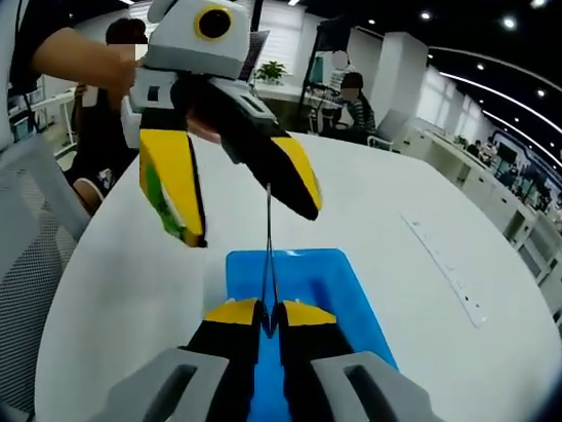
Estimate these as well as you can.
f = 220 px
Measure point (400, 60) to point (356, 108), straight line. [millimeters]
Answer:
Approximately 2311 mm
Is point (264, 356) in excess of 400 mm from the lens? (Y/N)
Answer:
N
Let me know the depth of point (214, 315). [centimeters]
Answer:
Approximately 8.4 cm
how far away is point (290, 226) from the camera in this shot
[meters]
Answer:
Approximately 0.320 m
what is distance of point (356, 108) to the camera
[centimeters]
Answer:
Approximately 193.9 cm
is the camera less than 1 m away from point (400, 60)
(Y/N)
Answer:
N
